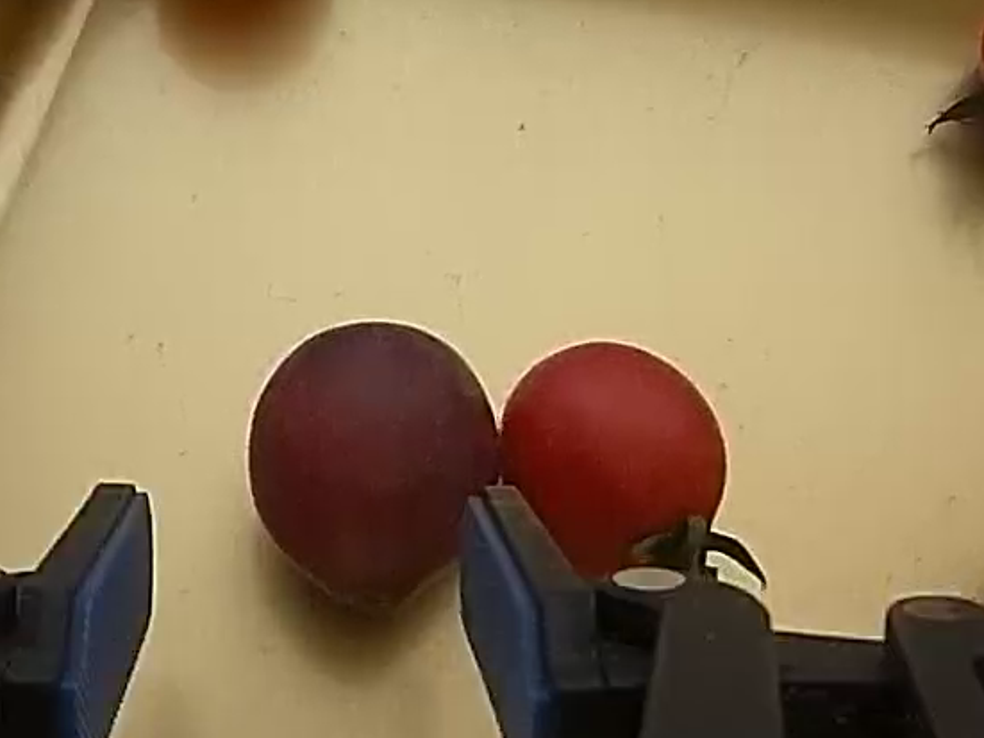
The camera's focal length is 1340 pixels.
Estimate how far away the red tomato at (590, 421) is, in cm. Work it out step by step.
Real size ~ 3.3 cm
Edges: (542, 360), (679, 532)
Size in pixels = sqrt((679 - 542)**2 + (532 - 360)**2) = 220 px
Distance = focal length * real size / size in pixels = 1340 * 3.3 / 220 = 20.1 cm
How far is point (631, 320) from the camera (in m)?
0.234
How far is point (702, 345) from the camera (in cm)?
23.1
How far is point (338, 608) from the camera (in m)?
0.208
